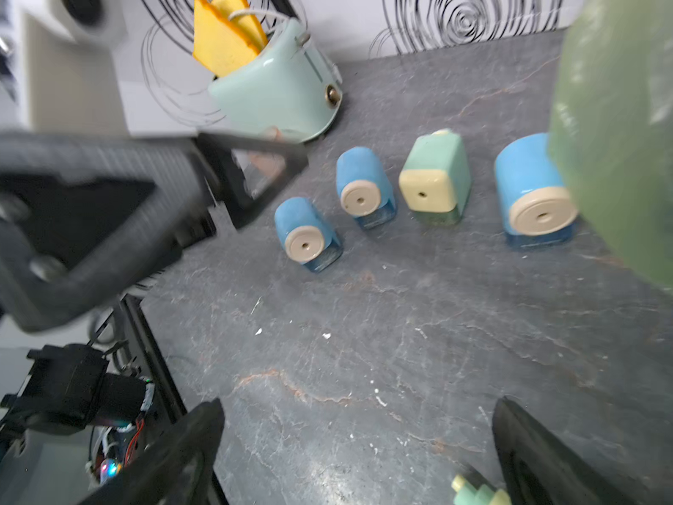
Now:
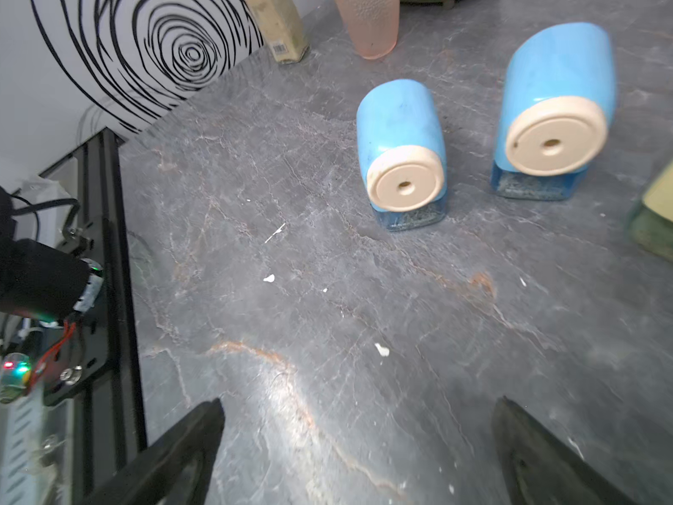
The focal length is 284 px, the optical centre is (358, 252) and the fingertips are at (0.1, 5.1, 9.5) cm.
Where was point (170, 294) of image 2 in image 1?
[201, 372]
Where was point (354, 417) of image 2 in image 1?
[320, 377]
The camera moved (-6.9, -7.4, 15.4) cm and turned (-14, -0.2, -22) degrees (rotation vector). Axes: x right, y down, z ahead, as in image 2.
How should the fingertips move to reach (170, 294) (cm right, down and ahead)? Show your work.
Same point in image 1: (201, 372)
Lens distortion: small, but non-square pixels can throw off triangulation
Depth ≈ 27.7 cm
Right of the camera ≈ -18.3 cm
Down from the camera ≈ 3.8 cm
From the fingertips = (right, down, depth) − fingertips = (-18.3, 3.8, 27.7) − (0.1, 5.1, 9.5) = (-18.4, -1.3, 18.2) cm
Between the fingers? no
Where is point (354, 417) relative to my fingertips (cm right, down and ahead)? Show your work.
Same point in image 1: (320, 377)
Lens distortion: small
Corrected for the turn = (320, 377) rotated by (14, 0.2, 22) degrees = (295, 281)
Parallax in y = 281 − 417 = -136 px
Pixels from centre = 281 − 252 = 29 px
Depth = (focal length × move down − pixels from centre × move ahead) ÷ parallax = (284 × (-7.4) − 29 × 15.4) ÷ (-136) = (-2101.6 − 446.6) ÷ (-136) = -2548.2 ÷ (-136) = 18.7 cm
Right of the camera ≈ -0.3 cm
Down from the camera ≈ 10.1 cm
From the fingertips = (right, down, depth) − fingertips = (-0.3, 10.1, 18.7) − (0.1, 5.1, 9.5) = (-0.4, 5.0, 9.2) cm
Between the fingers? no
